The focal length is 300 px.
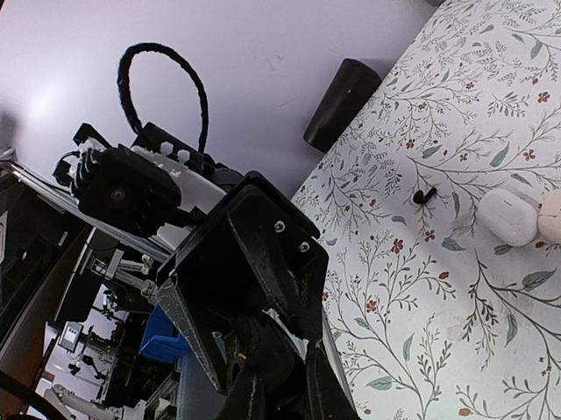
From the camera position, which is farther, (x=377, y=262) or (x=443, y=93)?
(x=443, y=93)

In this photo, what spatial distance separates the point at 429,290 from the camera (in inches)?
10.39

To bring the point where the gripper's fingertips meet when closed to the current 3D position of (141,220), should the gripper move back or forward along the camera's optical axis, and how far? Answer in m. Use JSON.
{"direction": "forward", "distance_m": 0.060}

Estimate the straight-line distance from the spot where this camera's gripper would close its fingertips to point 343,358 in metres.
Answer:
0.259

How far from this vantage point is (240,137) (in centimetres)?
68.4

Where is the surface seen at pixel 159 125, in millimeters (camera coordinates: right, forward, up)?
(-288, 647, 195)

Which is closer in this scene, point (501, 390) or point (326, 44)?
point (501, 390)

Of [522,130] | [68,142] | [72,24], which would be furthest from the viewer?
[68,142]

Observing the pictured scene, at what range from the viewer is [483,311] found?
203 millimetres

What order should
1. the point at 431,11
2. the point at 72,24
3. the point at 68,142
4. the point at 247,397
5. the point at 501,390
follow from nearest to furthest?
the point at 247,397
the point at 501,390
the point at 72,24
the point at 431,11
the point at 68,142

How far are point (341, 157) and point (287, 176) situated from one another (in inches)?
7.83

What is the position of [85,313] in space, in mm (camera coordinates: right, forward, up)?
(-679, 839, -366)

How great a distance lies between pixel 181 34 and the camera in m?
0.552

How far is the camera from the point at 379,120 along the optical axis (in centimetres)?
51.4

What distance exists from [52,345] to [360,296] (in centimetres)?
377.7

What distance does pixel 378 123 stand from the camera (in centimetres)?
51.2

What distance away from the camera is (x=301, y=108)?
665mm

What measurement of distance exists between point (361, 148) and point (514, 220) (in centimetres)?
34.9

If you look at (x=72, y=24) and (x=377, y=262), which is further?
(x=72, y=24)

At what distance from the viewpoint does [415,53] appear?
51.1cm

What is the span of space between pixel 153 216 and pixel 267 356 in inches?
4.43

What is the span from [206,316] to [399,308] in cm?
21.2

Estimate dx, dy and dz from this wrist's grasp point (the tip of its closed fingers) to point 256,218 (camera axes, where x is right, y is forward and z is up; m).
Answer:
(-0.014, 0.056, 0.047)

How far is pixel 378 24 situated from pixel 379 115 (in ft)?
0.896

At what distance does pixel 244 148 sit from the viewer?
0.698 metres

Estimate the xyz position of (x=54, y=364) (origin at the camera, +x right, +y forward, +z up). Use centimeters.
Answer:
(-250.5, 232.3, -172.8)

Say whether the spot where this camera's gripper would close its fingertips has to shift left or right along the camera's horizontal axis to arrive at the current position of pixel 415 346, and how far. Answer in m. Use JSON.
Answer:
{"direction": "right", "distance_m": 0.125}
